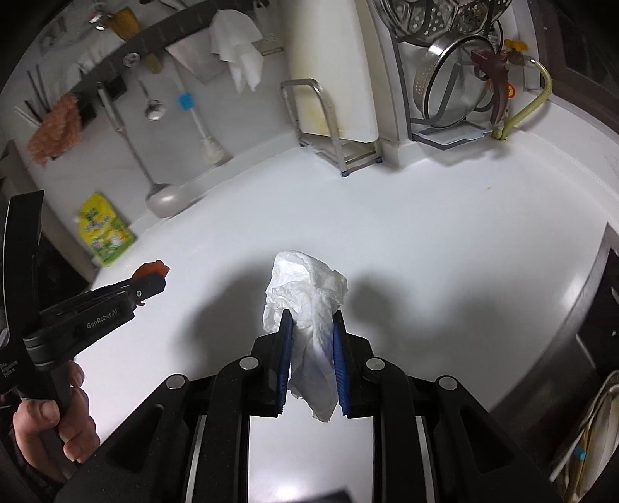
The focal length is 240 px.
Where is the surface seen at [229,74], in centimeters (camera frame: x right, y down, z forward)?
(-16.7, -39.0, 35.1)

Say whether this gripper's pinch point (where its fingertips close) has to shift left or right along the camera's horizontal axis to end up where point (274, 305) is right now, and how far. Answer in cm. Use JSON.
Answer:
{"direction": "left", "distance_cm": 2.1}

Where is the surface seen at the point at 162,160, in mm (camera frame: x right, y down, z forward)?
(-331, -231, 418)

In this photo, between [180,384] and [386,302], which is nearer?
[180,384]

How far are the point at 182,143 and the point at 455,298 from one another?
0.557 meters

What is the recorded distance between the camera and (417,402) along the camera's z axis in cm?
6.3

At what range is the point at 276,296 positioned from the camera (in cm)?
13.1

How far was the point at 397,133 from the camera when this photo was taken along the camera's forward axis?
0.315m

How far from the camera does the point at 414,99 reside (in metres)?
0.253

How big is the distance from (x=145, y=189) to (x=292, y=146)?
36.9 cm

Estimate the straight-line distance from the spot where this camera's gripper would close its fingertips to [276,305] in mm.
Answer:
24

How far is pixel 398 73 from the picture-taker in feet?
0.787

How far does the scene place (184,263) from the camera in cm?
34.5

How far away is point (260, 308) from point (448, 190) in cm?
29.1

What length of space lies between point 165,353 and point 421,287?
0.300m

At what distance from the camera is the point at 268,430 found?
16.1 centimetres

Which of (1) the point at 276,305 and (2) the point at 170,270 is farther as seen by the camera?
(2) the point at 170,270

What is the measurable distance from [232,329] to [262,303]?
0.044 metres

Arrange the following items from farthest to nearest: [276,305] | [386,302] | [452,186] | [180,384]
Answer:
[452,186] > [386,302] > [276,305] > [180,384]

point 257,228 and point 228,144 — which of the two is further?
point 228,144

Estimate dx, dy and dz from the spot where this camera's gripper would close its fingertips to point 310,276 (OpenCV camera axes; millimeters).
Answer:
(-2, -30, 2)

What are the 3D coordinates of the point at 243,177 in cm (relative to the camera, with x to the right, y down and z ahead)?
(-14.8, -19.3, 48.8)

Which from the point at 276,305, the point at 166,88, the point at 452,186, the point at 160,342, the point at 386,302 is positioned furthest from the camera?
the point at 166,88

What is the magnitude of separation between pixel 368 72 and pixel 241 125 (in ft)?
1.112

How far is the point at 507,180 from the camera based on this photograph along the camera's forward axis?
26.3 cm

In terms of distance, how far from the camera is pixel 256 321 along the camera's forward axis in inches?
9.35

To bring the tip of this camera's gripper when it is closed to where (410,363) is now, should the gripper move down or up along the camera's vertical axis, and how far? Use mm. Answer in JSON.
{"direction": "down", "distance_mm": 44}
